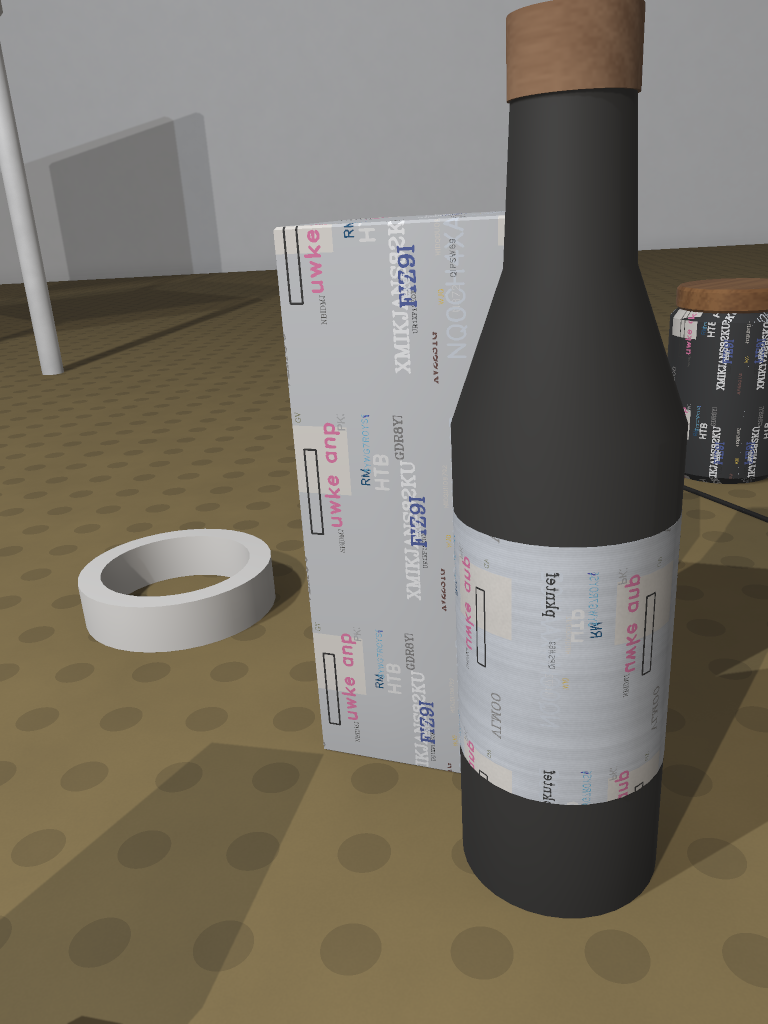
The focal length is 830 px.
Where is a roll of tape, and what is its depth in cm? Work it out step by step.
Pixel: (183, 611)
Endpoints: (82, 606), (272, 574)
Apparent size = sqrt((272 - 82)^2 + (606 - 574)^2) = 193 px
True size ≈ 9.3 cm
Distance = focal length * true size / apparent size = 830 * 9.3 / 193 = 40.0 cm
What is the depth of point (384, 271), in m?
0.242
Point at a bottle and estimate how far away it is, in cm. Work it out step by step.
Pixel: (567, 491)
Endpoints: (452, 459), (685, 459)
Apparent size = 685 - 452 = 233 px
True size ≈ 5.7 cm
Distance = focal length * true size / apparent size = 830 * 5.7 / 233 = 20.3 cm
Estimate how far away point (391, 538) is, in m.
0.273
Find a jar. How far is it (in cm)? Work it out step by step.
Pixel: (723, 377)
Endpoints: (717, 279), (717, 482)
Apparent size = 482 - 279 = 203 px
True size ≈ 13.6 cm
Distance = focal length * true size / apparent size = 830 * 13.6 / 203 = 55.6 cm
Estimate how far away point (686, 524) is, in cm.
50.4
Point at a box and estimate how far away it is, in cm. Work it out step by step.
Pixel: (383, 463)
Endpoints: (388, 217), (418, 765)
Apparent size = sqrt((418 - 388)^2 + (765 - 217)^2) = 549 px
True size ≈ 18.9 cm
Distance = focal length * true size / apparent size = 830 * 18.9 / 549 = 28.6 cm
